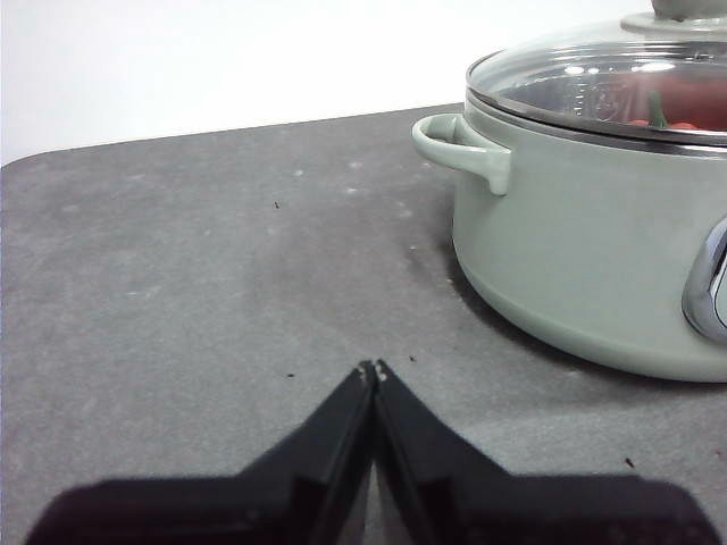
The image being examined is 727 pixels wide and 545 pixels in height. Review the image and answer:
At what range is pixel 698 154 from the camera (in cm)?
20.7

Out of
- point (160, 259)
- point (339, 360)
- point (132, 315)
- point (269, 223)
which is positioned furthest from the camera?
point (269, 223)

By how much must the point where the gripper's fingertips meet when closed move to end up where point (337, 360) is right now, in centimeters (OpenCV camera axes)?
(-2.1, 2.7, 18.4)

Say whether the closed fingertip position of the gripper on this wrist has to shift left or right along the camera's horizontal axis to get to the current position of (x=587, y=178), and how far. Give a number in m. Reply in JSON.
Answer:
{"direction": "right", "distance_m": 0.098}

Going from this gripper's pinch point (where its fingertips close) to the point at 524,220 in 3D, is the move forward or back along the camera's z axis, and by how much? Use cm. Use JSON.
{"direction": "forward", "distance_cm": 13.6}

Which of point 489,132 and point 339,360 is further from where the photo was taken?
point 339,360

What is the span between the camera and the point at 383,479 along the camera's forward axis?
0.108m

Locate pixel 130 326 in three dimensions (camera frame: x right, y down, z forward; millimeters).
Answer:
(-167, 37, 357)

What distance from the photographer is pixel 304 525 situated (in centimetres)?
6.1

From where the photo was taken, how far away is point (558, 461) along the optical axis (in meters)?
0.246

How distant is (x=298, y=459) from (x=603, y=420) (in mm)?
228

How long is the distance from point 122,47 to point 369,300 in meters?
0.530

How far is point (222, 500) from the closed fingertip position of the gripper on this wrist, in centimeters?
8.0

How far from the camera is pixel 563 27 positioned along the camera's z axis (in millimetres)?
771

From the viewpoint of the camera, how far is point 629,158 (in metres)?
0.220

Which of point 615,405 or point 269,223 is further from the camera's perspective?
point 269,223

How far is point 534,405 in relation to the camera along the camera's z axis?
0.276 m

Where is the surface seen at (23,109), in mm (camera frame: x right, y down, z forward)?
(-452, -212, 670)

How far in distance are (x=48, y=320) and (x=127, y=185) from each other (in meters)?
0.251

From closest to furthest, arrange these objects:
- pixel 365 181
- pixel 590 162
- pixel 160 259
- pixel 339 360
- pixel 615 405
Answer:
pixel 590 162, pixel 615 405, pixel 339 360, pixel 160 259, pixel 365 181

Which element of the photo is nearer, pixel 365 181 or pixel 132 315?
pixel 132 315

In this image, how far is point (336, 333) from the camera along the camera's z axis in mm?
339

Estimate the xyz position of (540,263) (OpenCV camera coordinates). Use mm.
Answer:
(88, -5, 270)

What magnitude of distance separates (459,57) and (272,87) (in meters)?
0.278

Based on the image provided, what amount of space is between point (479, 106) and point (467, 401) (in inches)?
6.38

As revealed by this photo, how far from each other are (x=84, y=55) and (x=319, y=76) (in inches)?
11.82

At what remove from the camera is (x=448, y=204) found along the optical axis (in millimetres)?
491
